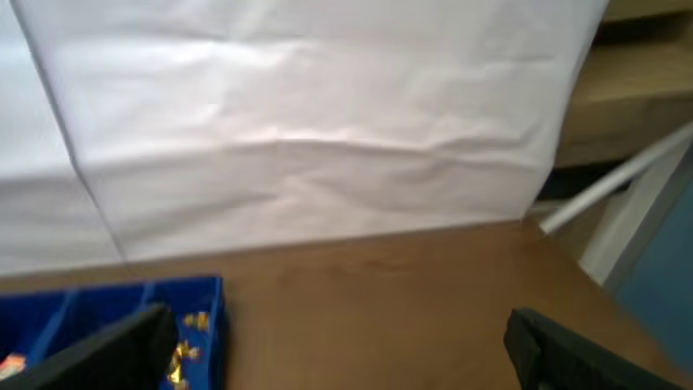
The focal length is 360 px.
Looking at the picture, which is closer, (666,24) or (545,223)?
(666,24)

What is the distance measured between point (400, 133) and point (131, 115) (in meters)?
0.41

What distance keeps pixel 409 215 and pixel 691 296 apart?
947 mm

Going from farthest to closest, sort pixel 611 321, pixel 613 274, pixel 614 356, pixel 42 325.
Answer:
pixel 613 274 → pixel 611 321 → pixel 42 325 → pixel 614 356

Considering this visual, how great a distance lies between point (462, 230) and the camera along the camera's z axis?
29.37 inches

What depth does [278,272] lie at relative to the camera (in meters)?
0.63

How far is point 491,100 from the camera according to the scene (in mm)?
593

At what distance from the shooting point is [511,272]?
0.65 metres

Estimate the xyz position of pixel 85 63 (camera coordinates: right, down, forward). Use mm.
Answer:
(-339, -177, 459)

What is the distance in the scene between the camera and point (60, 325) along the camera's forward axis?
0.44 m

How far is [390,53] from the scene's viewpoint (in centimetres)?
52.2

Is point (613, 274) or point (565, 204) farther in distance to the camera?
point (613, 274)

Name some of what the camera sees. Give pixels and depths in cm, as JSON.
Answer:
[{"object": "tray", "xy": [212, 291], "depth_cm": 52.1}, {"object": "white sheet", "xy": [292, 141], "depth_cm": 55.2}]

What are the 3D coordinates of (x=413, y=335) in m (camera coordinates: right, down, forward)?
(0.104, 0.207, 0.537)

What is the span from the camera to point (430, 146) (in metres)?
0.62

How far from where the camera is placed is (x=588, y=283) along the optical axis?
0.63 metres

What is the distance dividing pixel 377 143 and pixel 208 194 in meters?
0.29

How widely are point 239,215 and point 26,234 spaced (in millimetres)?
330
